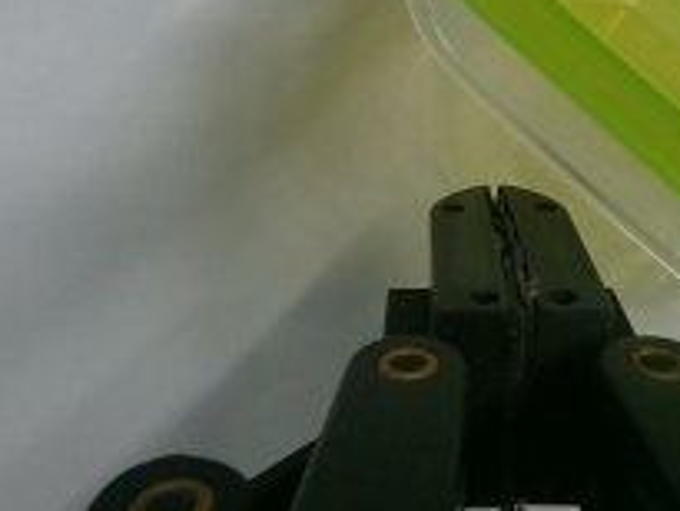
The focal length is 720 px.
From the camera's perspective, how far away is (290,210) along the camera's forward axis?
0.415 feet

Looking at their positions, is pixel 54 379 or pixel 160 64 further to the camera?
pixel 160 64

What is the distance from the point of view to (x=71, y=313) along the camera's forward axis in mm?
117

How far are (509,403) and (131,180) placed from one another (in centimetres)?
7.7

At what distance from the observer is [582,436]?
0.254 feet

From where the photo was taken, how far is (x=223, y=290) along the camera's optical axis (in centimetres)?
12.1

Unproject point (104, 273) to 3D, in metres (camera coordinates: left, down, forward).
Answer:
(0.037, 0.003, 0.120)

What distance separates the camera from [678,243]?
11.6cm

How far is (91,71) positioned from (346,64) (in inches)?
1.80

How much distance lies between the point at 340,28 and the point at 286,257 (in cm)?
4.9

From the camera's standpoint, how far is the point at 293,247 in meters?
0.12

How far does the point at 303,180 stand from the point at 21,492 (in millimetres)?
64

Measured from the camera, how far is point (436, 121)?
0.417 feet

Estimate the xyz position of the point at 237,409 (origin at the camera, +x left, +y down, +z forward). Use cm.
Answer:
(1.5, 2.4, 11.4)

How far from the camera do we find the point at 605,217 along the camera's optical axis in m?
0.13

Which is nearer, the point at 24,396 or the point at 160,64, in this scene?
the point at 24,396

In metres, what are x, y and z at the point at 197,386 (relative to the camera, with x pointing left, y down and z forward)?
(0.021, 0.020, 0.115)

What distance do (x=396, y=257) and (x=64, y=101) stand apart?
0.208ft

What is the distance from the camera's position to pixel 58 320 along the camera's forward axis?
11.7 centimetres
